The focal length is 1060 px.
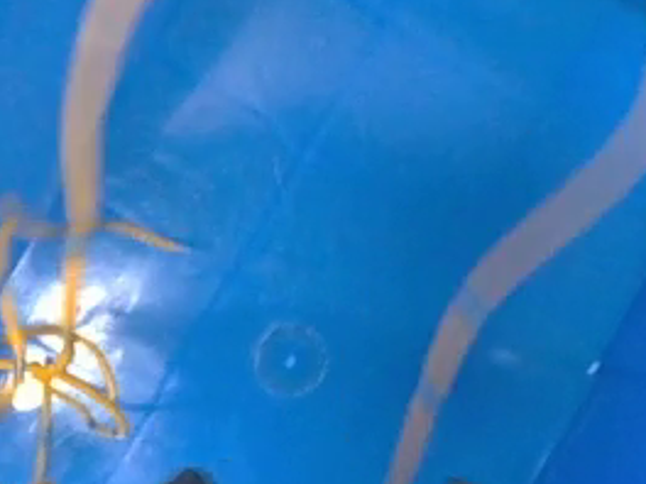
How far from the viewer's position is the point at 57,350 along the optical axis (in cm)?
23.5

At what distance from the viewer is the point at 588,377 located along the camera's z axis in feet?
0.81

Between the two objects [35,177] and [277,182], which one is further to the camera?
[277,182]

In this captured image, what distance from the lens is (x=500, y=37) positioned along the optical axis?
247mm

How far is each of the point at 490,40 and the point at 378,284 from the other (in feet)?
0.20

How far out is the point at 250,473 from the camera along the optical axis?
0.783 ft

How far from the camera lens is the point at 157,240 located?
23.9cm

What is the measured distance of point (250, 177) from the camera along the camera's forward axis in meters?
0.24

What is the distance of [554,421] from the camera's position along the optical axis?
0.804 ft

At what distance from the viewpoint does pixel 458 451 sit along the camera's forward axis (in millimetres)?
243

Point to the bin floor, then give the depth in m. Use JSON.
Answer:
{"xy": [314, 218], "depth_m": 0.243}

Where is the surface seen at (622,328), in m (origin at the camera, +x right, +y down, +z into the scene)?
(0.070, 0.020, 0.244)

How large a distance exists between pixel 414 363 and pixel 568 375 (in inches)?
1.46

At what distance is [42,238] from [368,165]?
0.243ft

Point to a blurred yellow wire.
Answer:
(446, 328)

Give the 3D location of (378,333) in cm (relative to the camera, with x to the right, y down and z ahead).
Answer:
(1.3, 2.1, 24.3)

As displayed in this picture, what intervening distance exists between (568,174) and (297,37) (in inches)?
2.74
